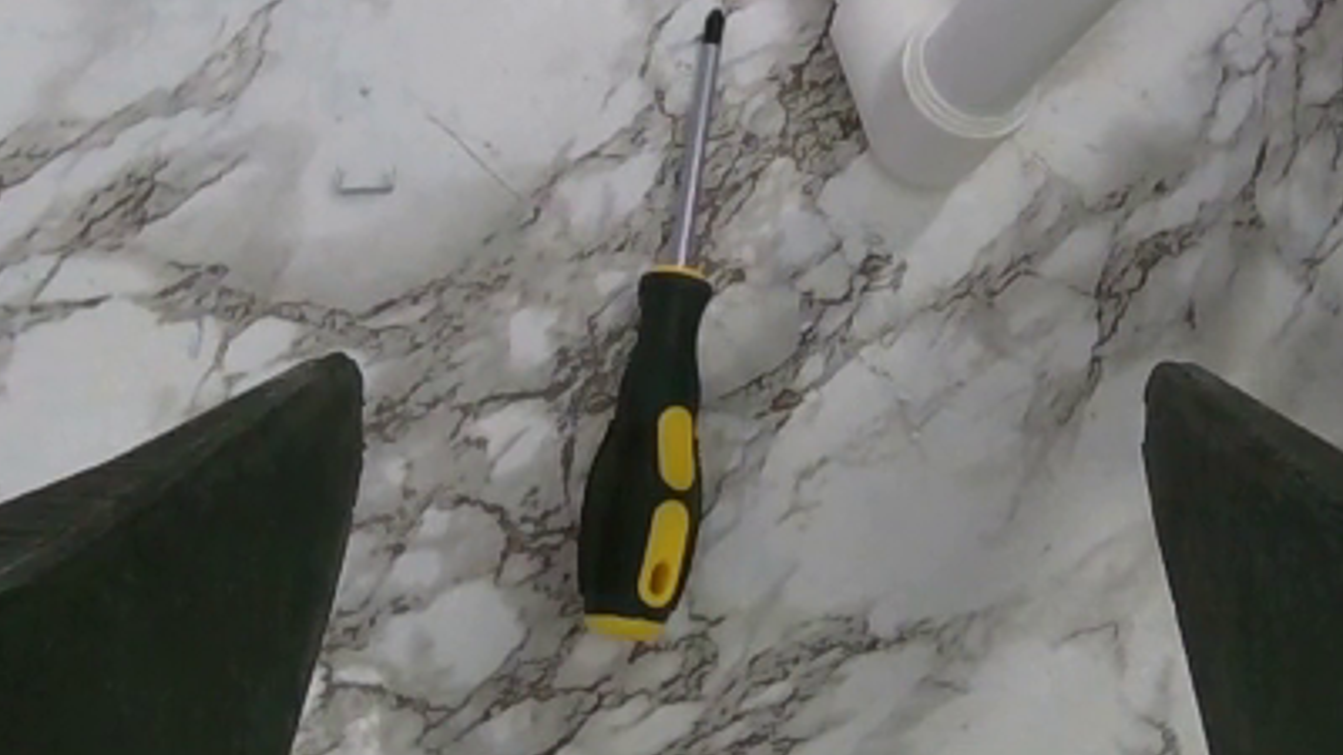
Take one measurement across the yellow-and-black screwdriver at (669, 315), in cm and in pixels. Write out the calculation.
Physical span: about 15.8 cm
Edges: (623, 635), (713, 11)
Span in pixels = sqrt((713 - 623)^2 + (635 - 11)^2) = 630 px
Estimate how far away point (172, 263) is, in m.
0.305
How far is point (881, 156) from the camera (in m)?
0.331
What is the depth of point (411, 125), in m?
0.325
